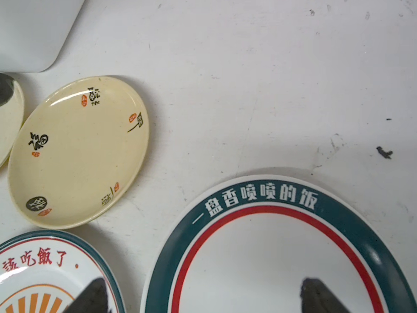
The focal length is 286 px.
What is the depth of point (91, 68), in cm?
34.6
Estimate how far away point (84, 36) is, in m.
0.374
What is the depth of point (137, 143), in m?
0.277
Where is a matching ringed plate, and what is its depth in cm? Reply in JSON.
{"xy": [274, 252], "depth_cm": 21.5}
